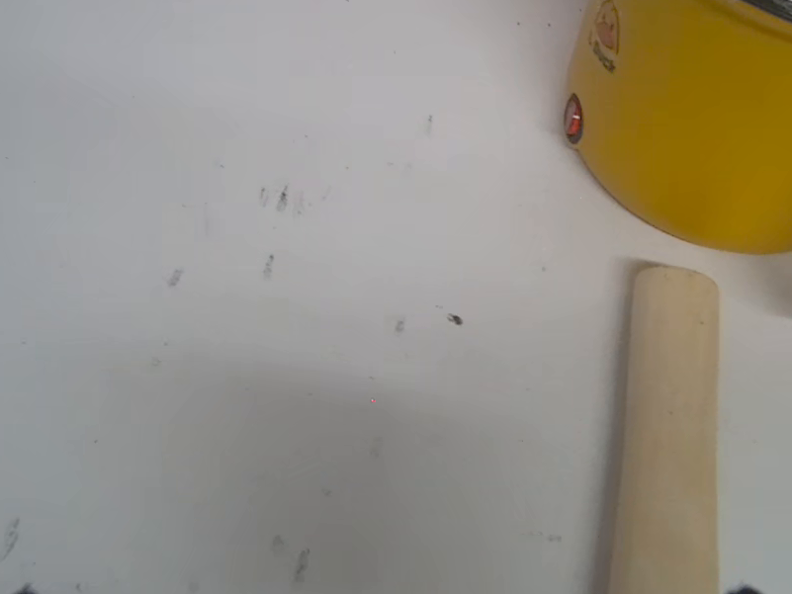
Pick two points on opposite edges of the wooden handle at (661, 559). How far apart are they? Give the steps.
True span: about 3.3 cm
Edges: (611, 558), (717, 562)
Span in pixels = sqrt((717 - 611)^2 + (562 - 558)^2) = 106 px
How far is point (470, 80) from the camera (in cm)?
37.5
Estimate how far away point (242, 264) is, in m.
0.295
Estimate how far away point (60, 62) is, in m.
0.364
